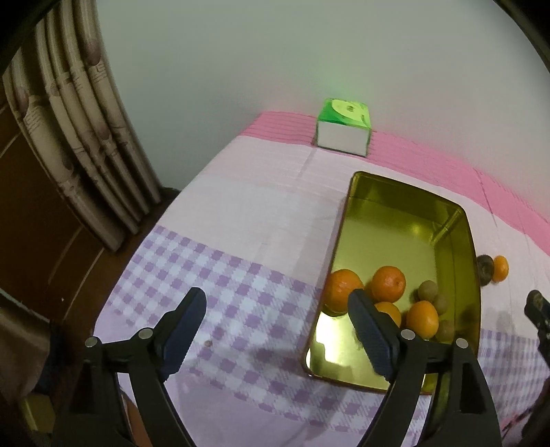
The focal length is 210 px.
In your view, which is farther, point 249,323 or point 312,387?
point 249,323

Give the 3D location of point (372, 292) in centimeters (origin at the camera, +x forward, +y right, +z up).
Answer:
(18.7, 9.6, -5.9)

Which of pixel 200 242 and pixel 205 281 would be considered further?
pixel 200 242

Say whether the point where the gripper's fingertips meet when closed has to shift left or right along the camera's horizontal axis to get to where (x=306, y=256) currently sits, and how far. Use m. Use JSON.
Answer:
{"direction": "right", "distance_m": 0.034}

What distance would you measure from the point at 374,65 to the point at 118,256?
4.106 ft

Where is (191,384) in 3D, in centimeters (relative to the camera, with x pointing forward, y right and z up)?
(15.4, -8.1, -14.8)

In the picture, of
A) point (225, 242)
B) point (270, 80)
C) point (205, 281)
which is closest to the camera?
point (205, 281)

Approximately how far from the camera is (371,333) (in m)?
0.078

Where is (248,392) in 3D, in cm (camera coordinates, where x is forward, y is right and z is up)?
(15.2, -2.5, -14.6)

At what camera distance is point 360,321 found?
0.298 feet

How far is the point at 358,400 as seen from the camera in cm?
13.9

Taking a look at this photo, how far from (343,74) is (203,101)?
0.395m

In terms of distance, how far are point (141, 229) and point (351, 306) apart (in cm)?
112.4

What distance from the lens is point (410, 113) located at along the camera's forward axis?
32.8cm

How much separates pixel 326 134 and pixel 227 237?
0.244 m

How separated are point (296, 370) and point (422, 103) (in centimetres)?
50.5

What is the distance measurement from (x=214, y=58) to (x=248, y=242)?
484 mm

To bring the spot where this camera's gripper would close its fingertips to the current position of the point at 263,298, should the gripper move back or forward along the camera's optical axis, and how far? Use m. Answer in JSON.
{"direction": "forward", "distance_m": 0.074}

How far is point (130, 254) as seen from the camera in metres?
0.874

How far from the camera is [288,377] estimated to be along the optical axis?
0.523 feet

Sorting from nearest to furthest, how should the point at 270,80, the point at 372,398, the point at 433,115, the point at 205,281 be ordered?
the point at 372,398 < the point at 205,281 < the point at 433,115 < the point at 270,80

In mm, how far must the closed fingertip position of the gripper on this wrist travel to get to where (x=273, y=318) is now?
79

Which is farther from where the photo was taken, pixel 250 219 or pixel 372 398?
pixel 250 219

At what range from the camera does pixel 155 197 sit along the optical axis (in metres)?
0.952

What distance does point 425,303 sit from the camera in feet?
0.528

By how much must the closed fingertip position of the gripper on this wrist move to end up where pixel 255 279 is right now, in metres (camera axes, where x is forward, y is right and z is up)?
(0.087, -0.021, -0.014)

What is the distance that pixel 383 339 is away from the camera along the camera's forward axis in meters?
0.068
